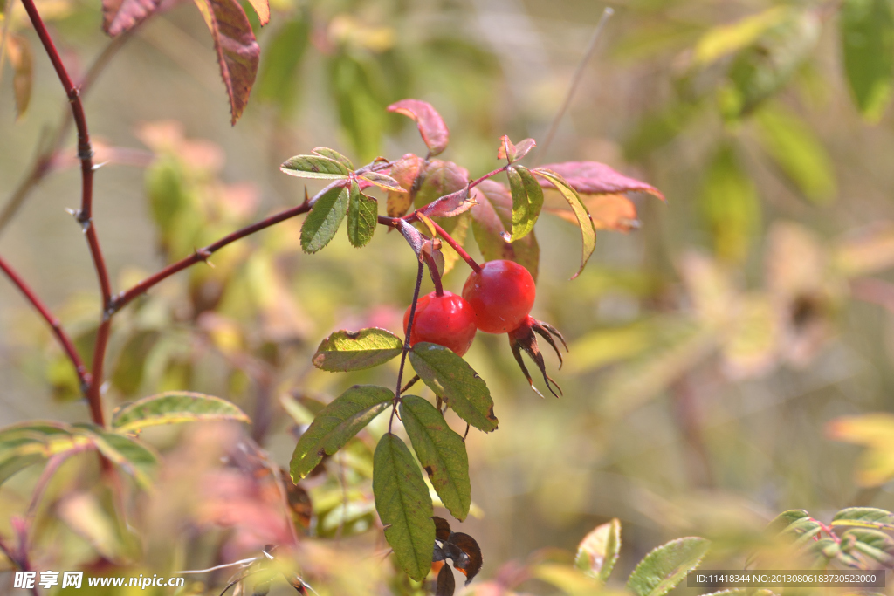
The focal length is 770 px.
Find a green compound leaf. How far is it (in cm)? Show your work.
Pixel: (403, 506)
Opposite edges: (385, 435), (421, 579)
Size in pixels = √((421 - 385)² + (579 - 435)²) = 148 px
True size ≈ 2.4 cm
Depth = focal length × true size / size in pixels = 770 × 2.4 / 148 = 12.5 cm
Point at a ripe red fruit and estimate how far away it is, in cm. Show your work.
Pixel: (443, 322)
Opposite edges: (405, 312), (475, 330)
Size in pixels = √((475 - 405)² + (330 - 312)²) = 72 px
True size ≈ 1.2 cm
Depth = focal length × true size / size in pixels = 770 × 1.2 / 72 = 12.8 cm
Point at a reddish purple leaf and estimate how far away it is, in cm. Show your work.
Pixel: (598, 180)
Opposite edges: (543, 166), (663, 195)
Size in pixels = √((663 - 543)² + (195 - 166)²) = 123 px
True size ≈ 2.3 cm
Depth = focal length × true size / size in pixels = 770 × 2.3 / 123 = 14.4 cm
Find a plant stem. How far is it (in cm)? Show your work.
Pixel: (202, 255)
Opposite edges: (110, 308), (306, 202)
Size in pixels = √((306 - 110)² + (308 - 202)²) = 223 px
True size ≈ 4.1 cm
Depth = focal length × true size / size in pixels = 770 × 4.1 / 223 = 14.2 cm
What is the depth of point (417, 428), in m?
0.129
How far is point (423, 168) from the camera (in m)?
0.140
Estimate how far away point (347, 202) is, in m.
0.127
